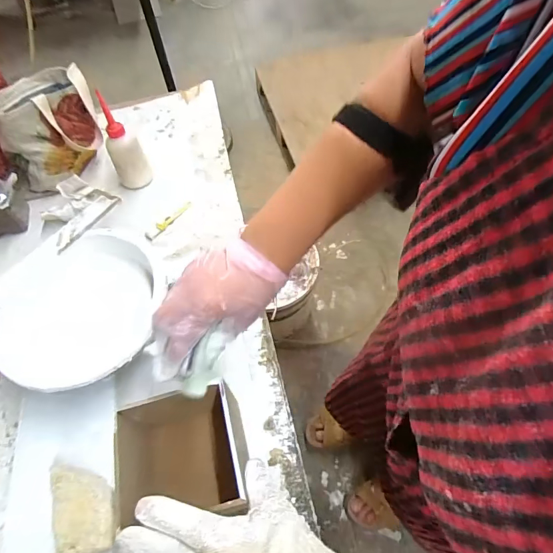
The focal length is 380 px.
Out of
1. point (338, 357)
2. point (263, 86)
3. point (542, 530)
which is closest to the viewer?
point (542, 530)

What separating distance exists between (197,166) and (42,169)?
0.28m

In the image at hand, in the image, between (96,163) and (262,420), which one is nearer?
(262,420)

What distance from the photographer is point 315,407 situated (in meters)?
1.21

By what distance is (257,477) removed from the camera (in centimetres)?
35.1

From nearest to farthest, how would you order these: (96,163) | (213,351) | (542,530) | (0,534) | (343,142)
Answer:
(542,530)
(343,142)
(213,351)
(0,534)
(96,163)

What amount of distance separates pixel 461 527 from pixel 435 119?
24.7 cm

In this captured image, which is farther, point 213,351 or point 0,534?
point 0,534

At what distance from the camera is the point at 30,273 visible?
50.7cm

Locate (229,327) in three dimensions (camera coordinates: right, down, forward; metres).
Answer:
(-0.042, 0.045, 0.338)

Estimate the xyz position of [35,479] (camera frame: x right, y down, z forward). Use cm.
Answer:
(-28.6, 24.1, 45.6)

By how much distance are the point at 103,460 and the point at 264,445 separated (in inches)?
7.35

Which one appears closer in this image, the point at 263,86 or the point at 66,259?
the point at 66,259

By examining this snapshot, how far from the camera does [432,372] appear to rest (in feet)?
0.67

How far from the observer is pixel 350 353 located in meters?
1.23

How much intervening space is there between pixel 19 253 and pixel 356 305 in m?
0.98

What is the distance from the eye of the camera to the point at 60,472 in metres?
0.43

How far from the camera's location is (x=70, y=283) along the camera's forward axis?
0.53m

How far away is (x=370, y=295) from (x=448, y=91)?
3.629 ft

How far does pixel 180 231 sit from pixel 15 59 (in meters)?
2.30

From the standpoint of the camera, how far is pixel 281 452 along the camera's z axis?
0.45 m

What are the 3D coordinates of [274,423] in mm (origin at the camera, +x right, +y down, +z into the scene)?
(-3, 180, 471)

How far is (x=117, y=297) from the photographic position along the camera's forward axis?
1.802ft
